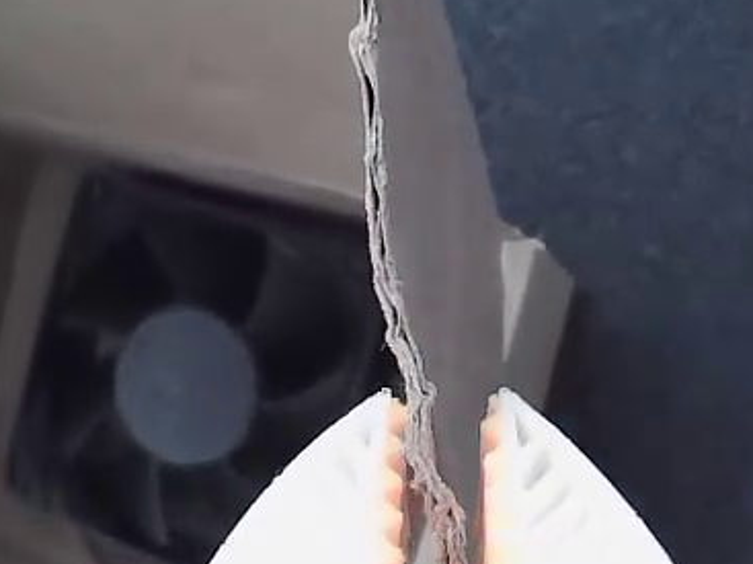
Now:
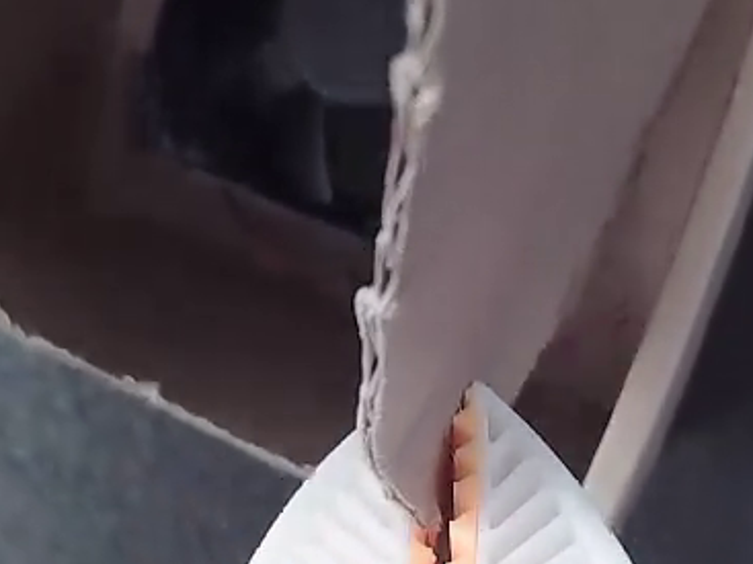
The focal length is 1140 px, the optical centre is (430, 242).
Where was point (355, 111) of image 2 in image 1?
[181, 472]
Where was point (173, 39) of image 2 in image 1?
[35, 403]
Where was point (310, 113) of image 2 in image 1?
[147, 471]
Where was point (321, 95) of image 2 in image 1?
[153, 458]
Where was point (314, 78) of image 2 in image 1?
[148, 445]
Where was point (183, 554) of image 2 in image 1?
out of view
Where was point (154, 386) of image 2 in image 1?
out of view
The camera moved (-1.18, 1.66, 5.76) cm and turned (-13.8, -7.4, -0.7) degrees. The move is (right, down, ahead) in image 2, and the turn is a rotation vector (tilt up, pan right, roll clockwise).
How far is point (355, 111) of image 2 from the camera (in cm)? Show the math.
In image 1: (181, 472)
Lens distortion: too large to triangulate
Depth ≈ 23.5 cm
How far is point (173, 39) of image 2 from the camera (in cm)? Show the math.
In image 1: (35, 403)
Lens distortion: too large to triangulate
Depth ≈ 24.6 cm
